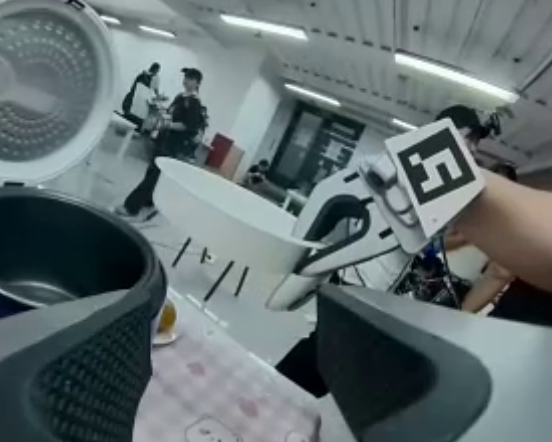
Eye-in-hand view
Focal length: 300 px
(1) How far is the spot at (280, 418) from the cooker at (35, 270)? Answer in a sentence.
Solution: Taking depth into account, the spot at (280, 418) and the cooker at (35, 270) are 46.7 centimetres apart.
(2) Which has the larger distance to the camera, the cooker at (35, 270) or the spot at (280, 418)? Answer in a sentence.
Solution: Depth comparison of the cooker at (35, 270) and the spot at (280, 418): the farther is the spot at (280, 418).
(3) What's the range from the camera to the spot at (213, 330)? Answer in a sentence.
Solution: The spot at (213, 330) has a depth from the camera of 66.7 centimetres.
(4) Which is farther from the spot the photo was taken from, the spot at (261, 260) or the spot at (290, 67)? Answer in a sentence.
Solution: Ranking the spot at (261, 260) and the spot at (290, 67) by depth, the farther comes out as the spot at (290, 67).
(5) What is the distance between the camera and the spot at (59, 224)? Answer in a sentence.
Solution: The distance between the lens and the spot at (59, 224) is 35.5 centimetres.
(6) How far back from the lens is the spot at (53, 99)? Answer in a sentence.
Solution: Along the camera's viewing axis, the spot at (53, 99) is 32.7 centimetres out.
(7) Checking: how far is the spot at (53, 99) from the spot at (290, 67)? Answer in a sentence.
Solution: Measured point to point, the spot at (53, 99) and the spot at (290, 67) are 443.7 centimetres apart.
